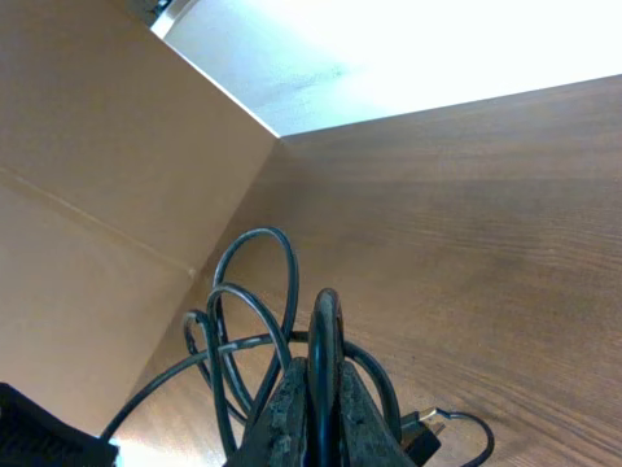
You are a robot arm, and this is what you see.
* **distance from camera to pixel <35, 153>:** 83 cm
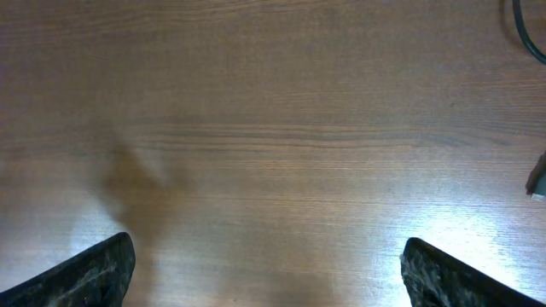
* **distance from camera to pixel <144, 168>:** 41 cm
